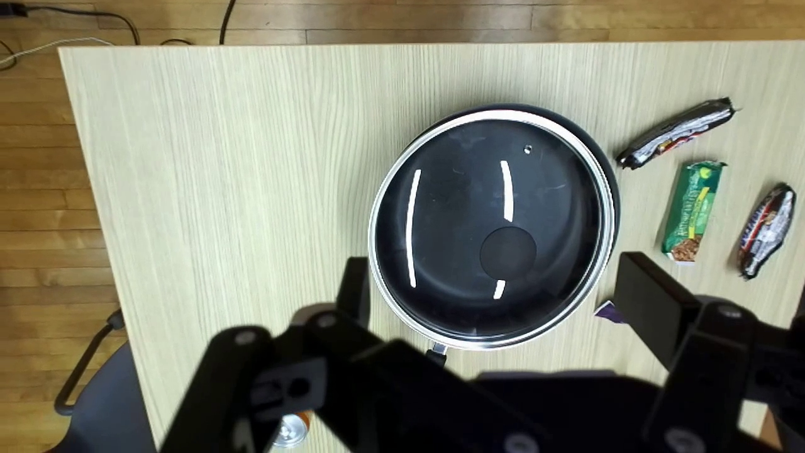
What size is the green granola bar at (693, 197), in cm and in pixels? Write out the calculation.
Real size: about 12.7 cm
Opposite edges: (674, 260), (705, 161)
Size in the image = sqrt((705 - 674)^2 + (260 - 161)^2) = 104 px
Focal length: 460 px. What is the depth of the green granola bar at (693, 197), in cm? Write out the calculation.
Depth = focal length * real size / size in the image = 460 * 12.7 / 104 = 56.2 cm
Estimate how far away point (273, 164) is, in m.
0.537
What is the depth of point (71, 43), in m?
1.150
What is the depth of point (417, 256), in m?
0.582
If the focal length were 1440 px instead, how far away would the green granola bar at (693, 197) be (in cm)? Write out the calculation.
Depth = focal length * real size / size in the image = 1440 * 12.7 / 104 = 175.8 cm
